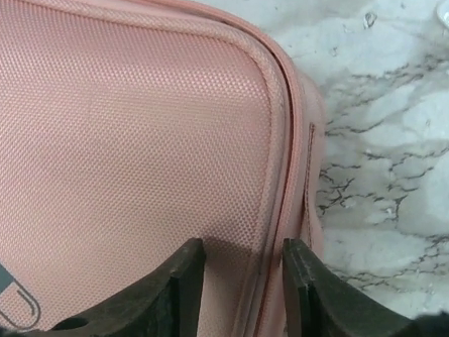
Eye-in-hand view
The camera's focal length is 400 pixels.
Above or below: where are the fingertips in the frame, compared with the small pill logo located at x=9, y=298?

Above

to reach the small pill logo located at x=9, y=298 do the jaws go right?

No

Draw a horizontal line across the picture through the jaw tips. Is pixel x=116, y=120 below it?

No

